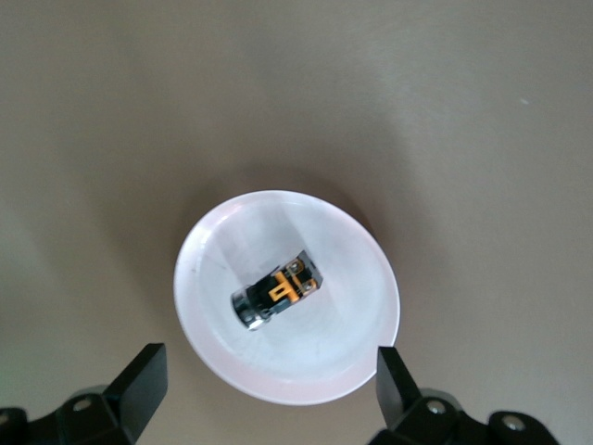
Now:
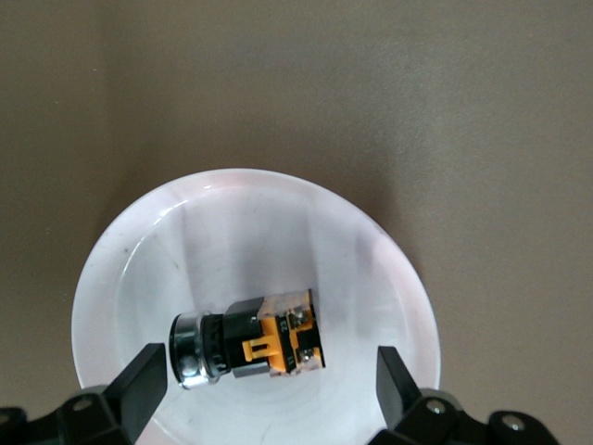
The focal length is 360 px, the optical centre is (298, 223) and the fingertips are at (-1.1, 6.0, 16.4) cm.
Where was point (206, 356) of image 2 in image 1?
[254, 307]
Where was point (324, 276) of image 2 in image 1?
[307, 239]
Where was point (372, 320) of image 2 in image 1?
[347, 253]
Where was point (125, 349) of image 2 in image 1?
[216, 328]
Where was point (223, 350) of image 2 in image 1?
[262, 300]
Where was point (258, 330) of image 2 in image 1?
[275, 282]
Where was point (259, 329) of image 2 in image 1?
[275, 281]
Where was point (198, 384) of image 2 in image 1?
[259, 325]
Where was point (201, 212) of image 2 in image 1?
[225, 231]
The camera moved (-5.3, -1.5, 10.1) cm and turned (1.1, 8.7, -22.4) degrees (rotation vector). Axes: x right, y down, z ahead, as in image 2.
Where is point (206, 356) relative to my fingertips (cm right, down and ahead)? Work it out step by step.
Match in image 1: (254, 307)
Lens distortion: small
Without the rotation = (254, 307) rotated by (-1.1, -8.7, 22.4) degrees = (166, 282)
Shift in y = 282 - 356 = -74 px
Pixels from centre = 282 - 223 = 59 px
Depth = (focal length * move down - pixels from centre * move ahead) / shift = (360 * (-1.5) - 59 * 10.1) / (-74) = (-540 - 595.9) / (-74) = -1135.9 / (-74) = 15.4 cm
Right of the camera = (x - centre x) * depth / focal length = (206 - 298) * 15.4 / 360 = -3.9 cm
Down from the camera = (y - centre y) * depth / focal length = (356 - 223) * 15.4 / 360 = 5.7 cm
Offset = (right, down, depth) - fingertips = (-3.9, 5.7, 15.4) - (-1.1, 6.0, 16.4) = (-2.8, -0.3, -1.0) cm
If I closed now, would that point be between the fingertips? maybe
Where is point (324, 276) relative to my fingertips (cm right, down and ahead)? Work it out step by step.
Match in image 1: (307, 239)
Lens distortion: small
Without the rotation = (307, 239) rotated by (-1.1, -8.7, 22.4) degrees = (245, 238)
Shift in x = 245 - 324 = -79 px
Pixels from centre = 245 - 298 = -53 px
Depth = (focal length * move right - pixels from centre * move ahead) / shift = (360 * (-5.3) - (-53) * 10.1) / (-79) = (-1908 - (-535.3)) / (-79) = -1372.7 / (-79) = 17.4 cm
Right of the camera = (x - centre x) * depth / focal length = (324 - 298) * 17.4 / 360 = 1.3 cm
Down from the camera = (y - centre y) * depth / focal length = (276 - 223) * 17.4 / 360 = 2.6 cm
Offset = (right, down, depth) - fingertips = (1.3, 2.6, 17.4) - (-1.1, 6.0, 16.4) = (2.4, -3.4, 1.0) cm
If I closed now, would that point be between the fingertips? no
